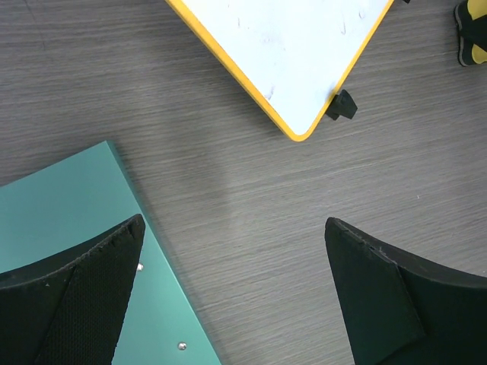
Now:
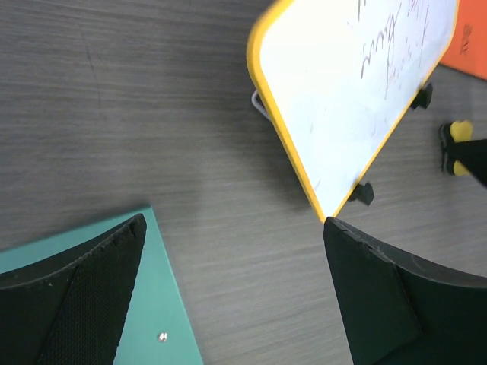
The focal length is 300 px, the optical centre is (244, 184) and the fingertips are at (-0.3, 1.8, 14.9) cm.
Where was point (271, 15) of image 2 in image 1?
out of view
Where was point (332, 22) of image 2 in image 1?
out of view
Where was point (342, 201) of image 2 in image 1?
[317, 116]
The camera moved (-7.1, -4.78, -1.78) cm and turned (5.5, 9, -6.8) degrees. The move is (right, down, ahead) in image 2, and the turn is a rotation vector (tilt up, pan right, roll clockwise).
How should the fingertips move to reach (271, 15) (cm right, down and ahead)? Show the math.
Match in image 1: out of view, so can't triangulate
Depth by eye ≈ 15.4 cm
Right of the camera = (x - centre x) · depth / focal length = (271 - 244) · 15.4 / 300 = 1.4 cm
Down from the camera = (y - centre y) · depth / focal length = (15 - 184) · 15.4 / 300 = -8.7 cm
Offset = (right, down, depth) - fingertips = (1.4, -8.7, 15.4) - (-0.3, 1.8, 14.9) = (1.7, -10.5, 0.5) cm
Between the fingers? no
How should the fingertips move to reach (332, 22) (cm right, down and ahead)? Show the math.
Match in image 1: out of view, so can't triangulate
Depth by eye ≈ 18.9 cm
Right of the camera = (x - centre x) · depth / focal length = (332 - 244) · 18.9 / 300 = 5.5 cm
Down from the camera = (y - centre y) · depth / focal length = (22 - 184) · 18.9 / 300 = -10.2 cm
Offset = (right, down, depth) - fingertips = (5.5, -10.2, 18.9) - (-0.3, 1.8, 14.9) = (5.8, -12.0, 4.0) cm
Between the fingers? no
